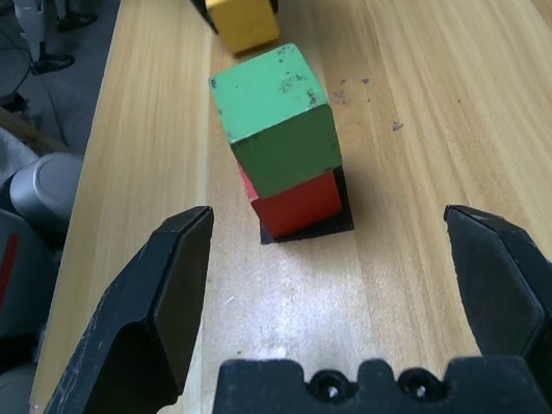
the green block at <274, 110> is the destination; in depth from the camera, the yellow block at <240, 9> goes closer
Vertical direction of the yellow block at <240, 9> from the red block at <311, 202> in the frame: up
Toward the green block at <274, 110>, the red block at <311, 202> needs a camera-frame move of 1.6 cm left, 3.4 cm up and 4.2 cm back.
